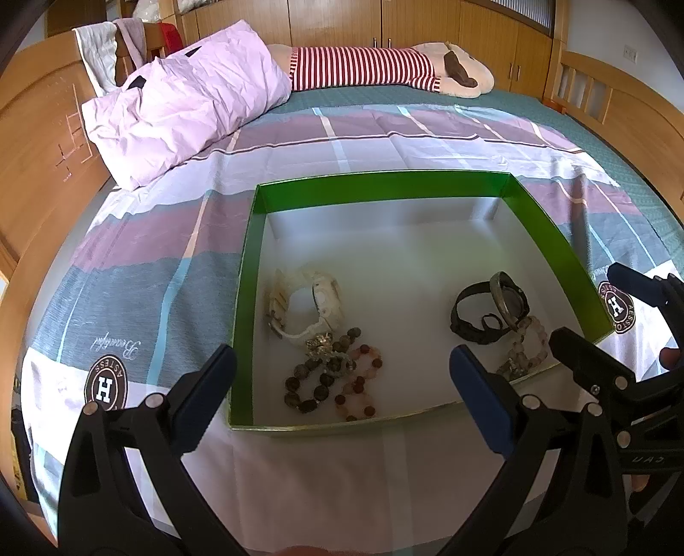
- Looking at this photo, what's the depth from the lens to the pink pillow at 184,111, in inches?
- Approximately 16 in.
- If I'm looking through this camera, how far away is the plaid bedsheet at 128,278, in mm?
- Approximately 257 mm.
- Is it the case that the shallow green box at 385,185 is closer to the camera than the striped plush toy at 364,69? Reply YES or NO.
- YES.
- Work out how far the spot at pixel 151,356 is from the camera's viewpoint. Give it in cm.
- Approximately 20 cm.
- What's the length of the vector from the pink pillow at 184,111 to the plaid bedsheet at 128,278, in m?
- Approximately 0.37 m.
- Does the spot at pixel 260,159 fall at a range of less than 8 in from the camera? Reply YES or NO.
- NO.
